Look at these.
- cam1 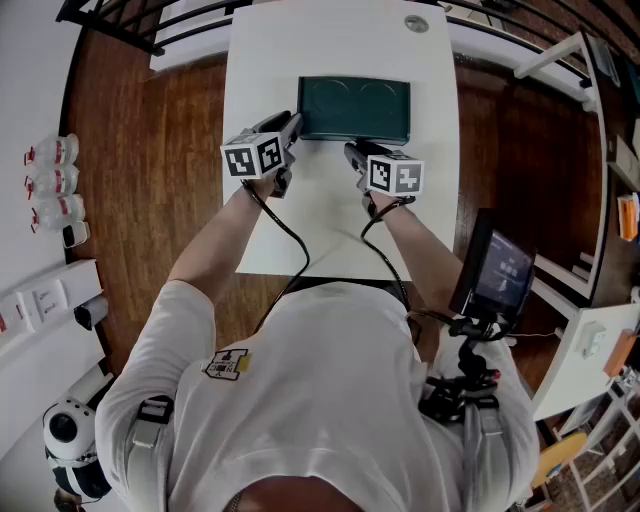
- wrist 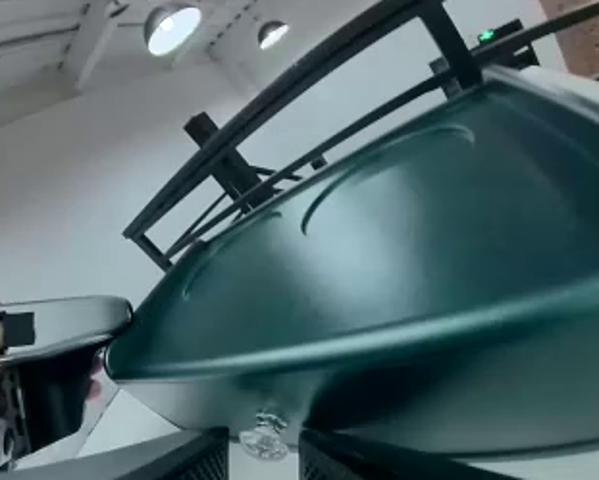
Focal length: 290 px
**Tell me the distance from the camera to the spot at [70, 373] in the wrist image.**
Around 0.151 metres.

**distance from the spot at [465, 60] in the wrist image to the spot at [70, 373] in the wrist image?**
Around 0.950 metres.

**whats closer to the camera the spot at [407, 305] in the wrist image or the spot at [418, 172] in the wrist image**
The spot at [407, 305] in the wrist image.

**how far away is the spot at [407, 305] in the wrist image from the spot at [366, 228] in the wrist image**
Around 0.039 metres.

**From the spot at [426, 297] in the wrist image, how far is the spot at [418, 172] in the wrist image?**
Around 0.056 metres.

